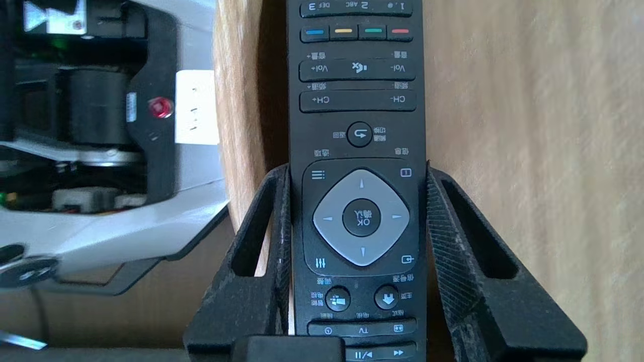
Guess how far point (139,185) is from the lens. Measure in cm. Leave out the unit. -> 62.1
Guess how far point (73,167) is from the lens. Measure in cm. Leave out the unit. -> 63.5
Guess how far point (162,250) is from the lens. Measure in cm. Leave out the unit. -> 50.8
